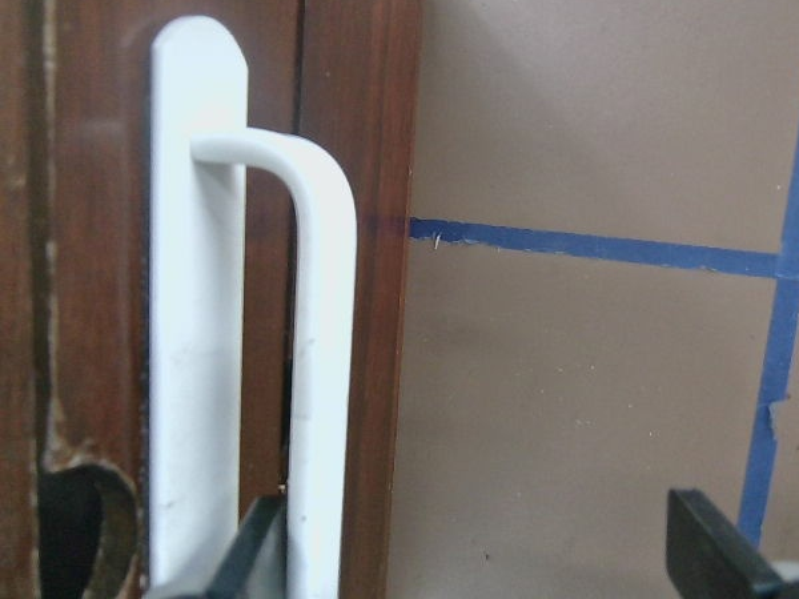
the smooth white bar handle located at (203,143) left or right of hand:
Left
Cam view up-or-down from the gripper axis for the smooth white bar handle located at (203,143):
Up
